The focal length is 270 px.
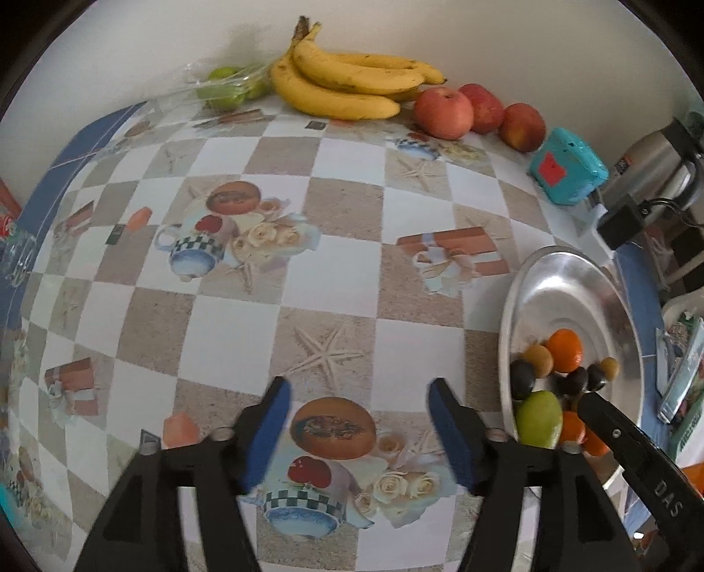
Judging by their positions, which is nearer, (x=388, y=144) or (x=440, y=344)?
(x=440, y=344)

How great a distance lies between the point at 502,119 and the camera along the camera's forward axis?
10.49 inches

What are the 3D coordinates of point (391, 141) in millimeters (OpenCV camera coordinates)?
(38, -182, 249)

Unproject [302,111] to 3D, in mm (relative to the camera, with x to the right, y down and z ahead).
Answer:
(-63, -233, 249)

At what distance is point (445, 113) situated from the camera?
0.228 meters

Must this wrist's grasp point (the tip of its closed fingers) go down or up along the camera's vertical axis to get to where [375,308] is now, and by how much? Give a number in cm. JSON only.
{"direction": "up", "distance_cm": 3.6}

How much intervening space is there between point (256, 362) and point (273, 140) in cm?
22.3

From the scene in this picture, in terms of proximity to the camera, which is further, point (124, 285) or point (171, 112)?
point (171, 112)

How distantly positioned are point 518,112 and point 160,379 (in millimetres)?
499

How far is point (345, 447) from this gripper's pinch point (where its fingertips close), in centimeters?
5.4

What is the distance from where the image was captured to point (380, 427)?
15.9cm

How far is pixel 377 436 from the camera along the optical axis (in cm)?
15.6

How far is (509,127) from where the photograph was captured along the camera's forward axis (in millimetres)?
271

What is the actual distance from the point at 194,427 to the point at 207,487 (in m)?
0.114

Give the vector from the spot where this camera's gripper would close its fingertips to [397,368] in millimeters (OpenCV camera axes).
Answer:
(27, 3, 42)

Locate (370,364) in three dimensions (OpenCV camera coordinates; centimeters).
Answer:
(0.9, 3.5, 17.2)

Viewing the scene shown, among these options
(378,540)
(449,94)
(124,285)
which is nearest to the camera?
(378,540)

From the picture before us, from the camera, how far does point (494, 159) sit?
272 millimetres

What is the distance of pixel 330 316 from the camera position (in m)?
0.179

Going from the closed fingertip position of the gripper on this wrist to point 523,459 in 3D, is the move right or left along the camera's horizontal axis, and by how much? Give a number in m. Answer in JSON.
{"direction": "right", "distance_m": 0.048}

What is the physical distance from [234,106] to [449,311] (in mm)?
347

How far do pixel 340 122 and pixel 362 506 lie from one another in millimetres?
359

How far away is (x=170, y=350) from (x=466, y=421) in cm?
18.4

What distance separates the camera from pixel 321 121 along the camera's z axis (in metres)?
0.251

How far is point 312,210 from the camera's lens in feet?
0.677

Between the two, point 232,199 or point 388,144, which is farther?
point 388,144

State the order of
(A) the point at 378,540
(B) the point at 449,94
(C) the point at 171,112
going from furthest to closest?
(C) the point at 171,112
(B) the point at 449,94
(A) the point at 378,540
